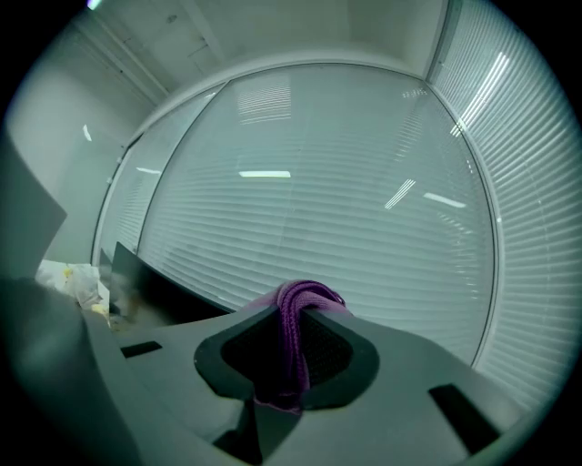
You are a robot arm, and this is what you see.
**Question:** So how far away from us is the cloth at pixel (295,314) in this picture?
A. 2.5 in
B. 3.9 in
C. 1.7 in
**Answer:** B

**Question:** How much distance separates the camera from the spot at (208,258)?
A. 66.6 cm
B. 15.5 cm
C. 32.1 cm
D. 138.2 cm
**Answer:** C

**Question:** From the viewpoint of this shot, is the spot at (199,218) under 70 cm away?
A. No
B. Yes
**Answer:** B

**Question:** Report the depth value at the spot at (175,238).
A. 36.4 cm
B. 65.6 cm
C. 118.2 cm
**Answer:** A

